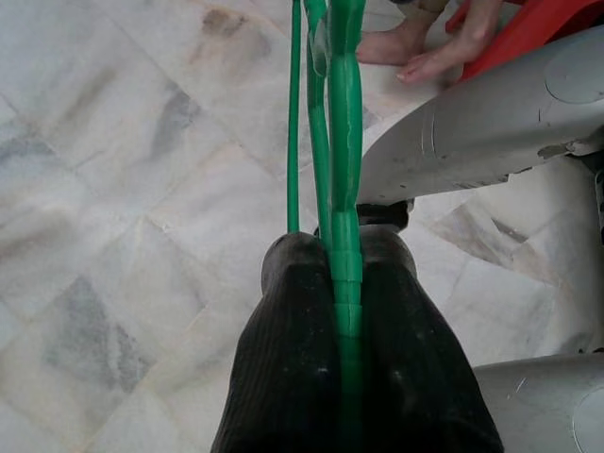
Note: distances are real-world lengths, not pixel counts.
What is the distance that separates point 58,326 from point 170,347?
22.9cm

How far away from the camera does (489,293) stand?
36.21 inches

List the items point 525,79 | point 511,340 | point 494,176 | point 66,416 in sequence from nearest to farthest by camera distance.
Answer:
point 525,79
point 494,176
point 66,416
point 511,340

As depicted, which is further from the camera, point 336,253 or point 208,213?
point 208,213

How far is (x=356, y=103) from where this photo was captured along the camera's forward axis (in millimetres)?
66

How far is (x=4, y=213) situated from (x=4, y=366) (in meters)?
0.314

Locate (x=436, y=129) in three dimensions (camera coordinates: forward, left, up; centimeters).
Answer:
(31.5, -10.8, 7.9)

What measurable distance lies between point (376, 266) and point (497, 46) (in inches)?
40.46

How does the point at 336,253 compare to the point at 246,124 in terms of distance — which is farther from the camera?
the point at 246,124

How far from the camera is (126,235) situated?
0.825 meters

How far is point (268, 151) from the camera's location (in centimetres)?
90.9

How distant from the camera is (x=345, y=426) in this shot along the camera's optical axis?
6.1 cm

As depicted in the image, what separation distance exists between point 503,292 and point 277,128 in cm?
67.8

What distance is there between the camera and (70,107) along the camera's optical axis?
0.892 m

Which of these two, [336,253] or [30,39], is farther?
[30,39]

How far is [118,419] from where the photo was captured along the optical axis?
2.394 ft

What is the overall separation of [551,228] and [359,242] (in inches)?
43.49

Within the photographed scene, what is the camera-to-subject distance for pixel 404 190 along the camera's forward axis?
1.343ft

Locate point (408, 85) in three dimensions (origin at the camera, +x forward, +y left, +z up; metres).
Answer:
(1.052, -0.284, 0.386)

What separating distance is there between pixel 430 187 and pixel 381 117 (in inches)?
27.56

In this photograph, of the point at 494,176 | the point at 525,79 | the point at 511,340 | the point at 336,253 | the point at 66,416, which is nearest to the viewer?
the point at 336,253

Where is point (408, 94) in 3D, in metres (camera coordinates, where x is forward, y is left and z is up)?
(1.044, -0.281, 0.357)

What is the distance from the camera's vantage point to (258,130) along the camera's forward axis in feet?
3.020
